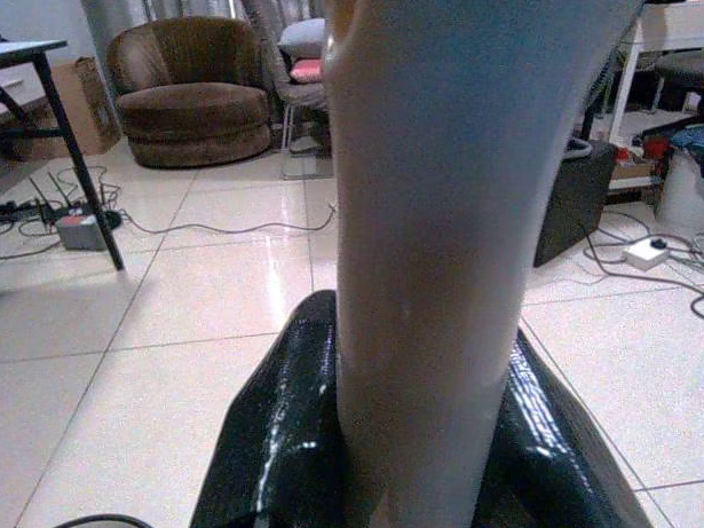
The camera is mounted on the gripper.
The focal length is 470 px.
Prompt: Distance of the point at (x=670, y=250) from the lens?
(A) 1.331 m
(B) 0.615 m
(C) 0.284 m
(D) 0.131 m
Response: A

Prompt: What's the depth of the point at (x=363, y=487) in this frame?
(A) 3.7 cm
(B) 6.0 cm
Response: B

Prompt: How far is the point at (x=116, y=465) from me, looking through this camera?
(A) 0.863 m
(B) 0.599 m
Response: A

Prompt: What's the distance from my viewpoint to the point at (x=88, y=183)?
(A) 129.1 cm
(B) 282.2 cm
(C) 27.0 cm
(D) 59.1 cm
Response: A

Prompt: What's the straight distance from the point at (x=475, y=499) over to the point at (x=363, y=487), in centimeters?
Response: 1.5 cm

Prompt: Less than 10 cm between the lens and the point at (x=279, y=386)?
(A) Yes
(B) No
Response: A

